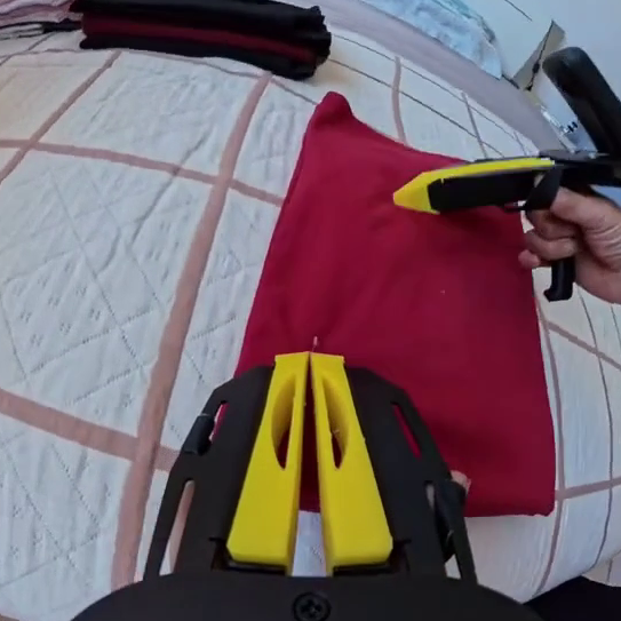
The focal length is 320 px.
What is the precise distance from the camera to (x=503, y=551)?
0.656 ft

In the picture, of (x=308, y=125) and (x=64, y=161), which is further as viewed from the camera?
(x=308, y=125)

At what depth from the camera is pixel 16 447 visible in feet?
0.390

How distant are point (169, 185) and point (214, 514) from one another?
0.245m

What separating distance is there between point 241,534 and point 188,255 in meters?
0.188

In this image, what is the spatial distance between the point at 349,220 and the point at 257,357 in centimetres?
13.3

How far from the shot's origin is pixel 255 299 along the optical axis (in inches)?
8.04

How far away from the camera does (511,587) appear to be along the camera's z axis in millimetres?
192

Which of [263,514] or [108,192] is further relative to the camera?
[108,192]

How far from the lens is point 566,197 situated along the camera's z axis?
0.195 meters

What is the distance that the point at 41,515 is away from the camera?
0.362ft

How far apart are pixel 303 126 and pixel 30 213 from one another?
0.929 ft

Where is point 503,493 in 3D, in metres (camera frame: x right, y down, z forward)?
(0.145, 0.128, 0.185)

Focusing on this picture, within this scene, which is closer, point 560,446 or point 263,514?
point 263,514

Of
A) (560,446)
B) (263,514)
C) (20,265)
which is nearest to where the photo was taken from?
(263,514)

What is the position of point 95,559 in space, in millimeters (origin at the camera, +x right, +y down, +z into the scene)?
(-117, 129, 112)

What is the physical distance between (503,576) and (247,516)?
0.986 ft

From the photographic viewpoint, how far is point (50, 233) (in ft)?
0.594

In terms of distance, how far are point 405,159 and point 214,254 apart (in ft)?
0.737

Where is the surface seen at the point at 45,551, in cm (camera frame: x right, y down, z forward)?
(-14.6, 12.4, 10.2)

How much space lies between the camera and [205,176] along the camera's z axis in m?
0.251

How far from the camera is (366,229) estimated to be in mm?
250

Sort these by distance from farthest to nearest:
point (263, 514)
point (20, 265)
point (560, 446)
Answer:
1. point (560, 446)
2. point (20, 265)
3. point (263, 514)
